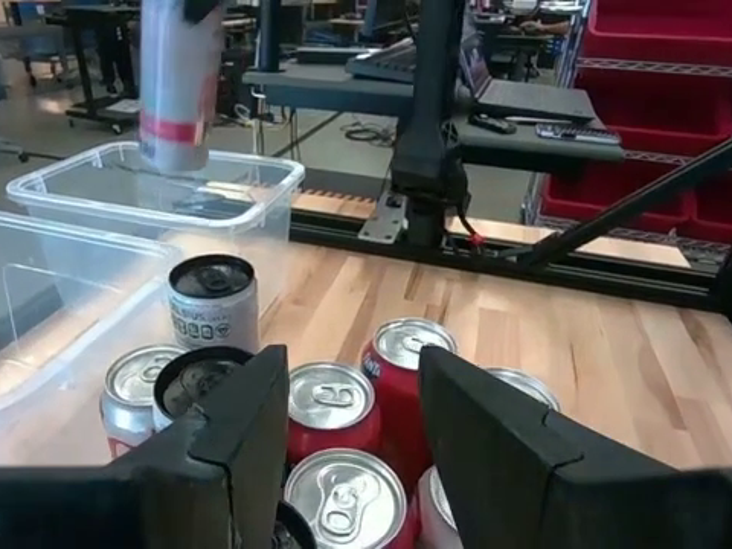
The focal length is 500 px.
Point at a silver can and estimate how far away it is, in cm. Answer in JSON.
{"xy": [212, 279], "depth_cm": 31.2}
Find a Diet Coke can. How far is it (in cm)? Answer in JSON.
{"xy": [131, 374], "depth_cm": 28.2}
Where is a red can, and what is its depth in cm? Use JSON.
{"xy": [389, 359], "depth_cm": 29.7}
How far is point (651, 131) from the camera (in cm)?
212.3
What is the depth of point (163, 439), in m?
0.065
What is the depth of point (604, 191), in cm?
225.6
